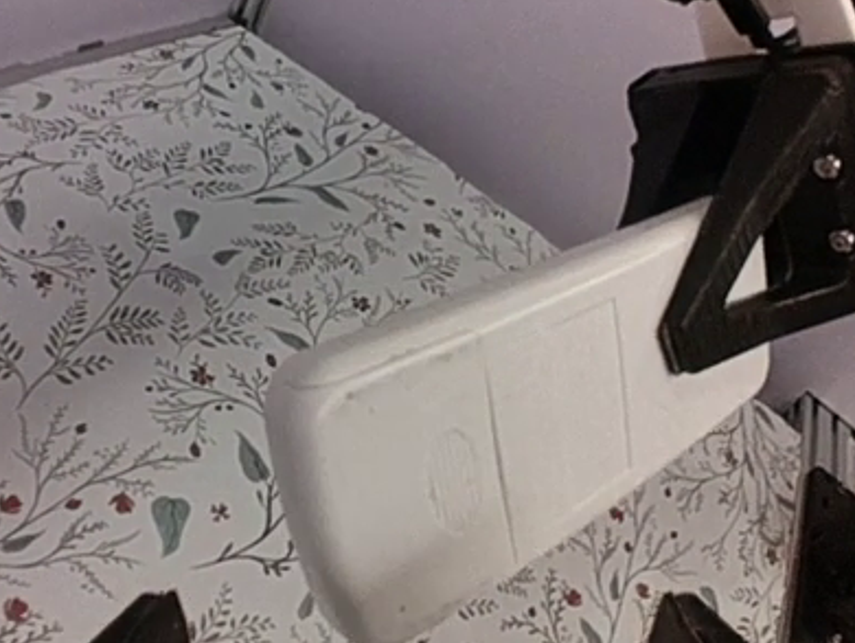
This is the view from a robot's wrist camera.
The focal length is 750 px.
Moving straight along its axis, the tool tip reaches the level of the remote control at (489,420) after 1.5 inches.
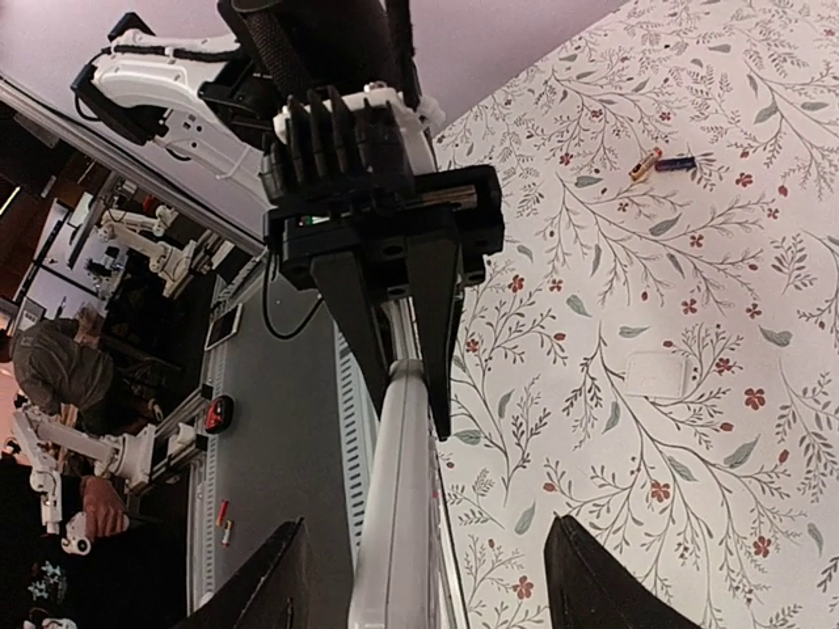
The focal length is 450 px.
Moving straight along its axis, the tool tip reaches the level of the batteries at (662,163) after 13.3 inches.
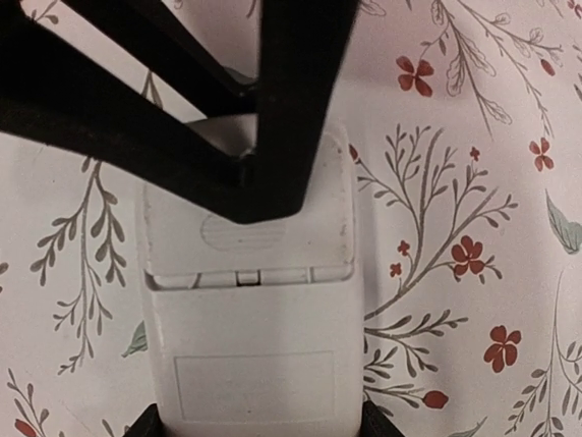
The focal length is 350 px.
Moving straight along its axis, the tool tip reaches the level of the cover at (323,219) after 0.3 inches.
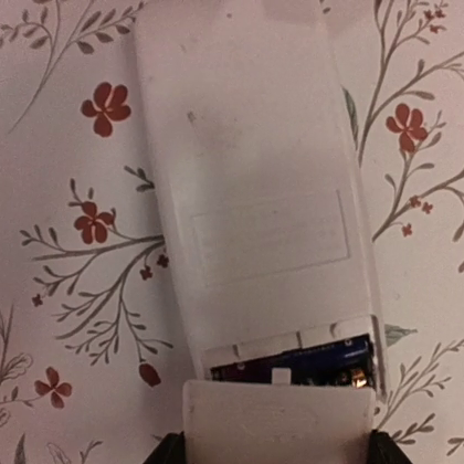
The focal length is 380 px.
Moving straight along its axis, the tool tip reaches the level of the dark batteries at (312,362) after 0.7 inches.
